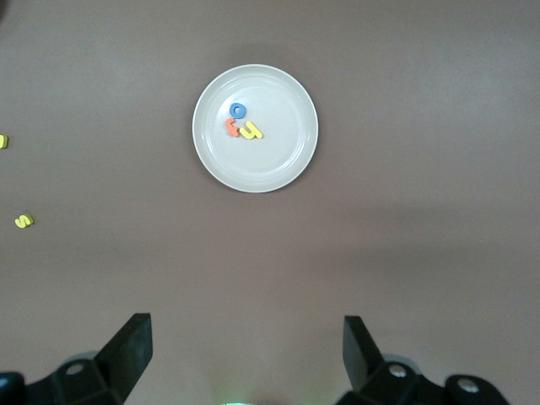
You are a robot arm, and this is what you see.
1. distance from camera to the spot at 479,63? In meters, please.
I'd estimate 0.51 m.
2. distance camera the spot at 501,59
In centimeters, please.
The depth is 51 cm.
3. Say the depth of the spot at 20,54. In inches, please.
Roughly 20 in.
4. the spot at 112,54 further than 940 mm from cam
no
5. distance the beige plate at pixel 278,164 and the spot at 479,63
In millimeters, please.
~357 mm
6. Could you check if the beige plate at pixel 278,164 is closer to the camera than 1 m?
yes
